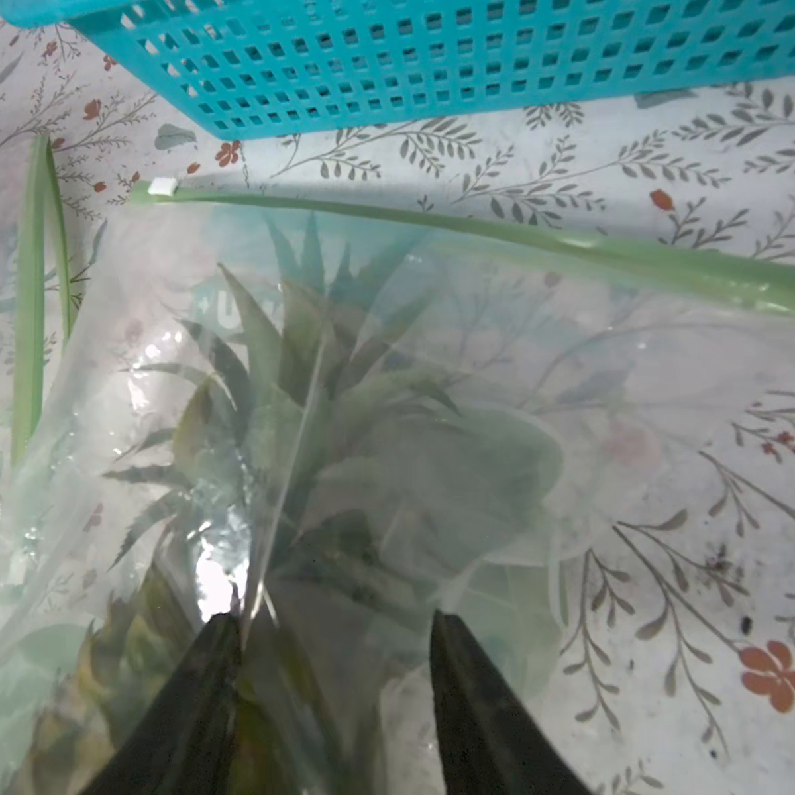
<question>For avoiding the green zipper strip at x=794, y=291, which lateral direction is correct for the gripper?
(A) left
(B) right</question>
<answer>A</answer>
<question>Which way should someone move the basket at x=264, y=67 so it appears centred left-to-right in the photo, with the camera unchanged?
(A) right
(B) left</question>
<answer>A</answer>
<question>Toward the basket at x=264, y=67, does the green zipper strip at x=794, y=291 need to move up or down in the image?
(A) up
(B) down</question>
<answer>A</answer>
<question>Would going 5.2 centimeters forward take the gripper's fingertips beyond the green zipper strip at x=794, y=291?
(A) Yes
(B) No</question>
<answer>B</answer>
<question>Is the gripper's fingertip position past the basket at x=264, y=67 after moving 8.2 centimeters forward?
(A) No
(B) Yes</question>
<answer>A</answer>
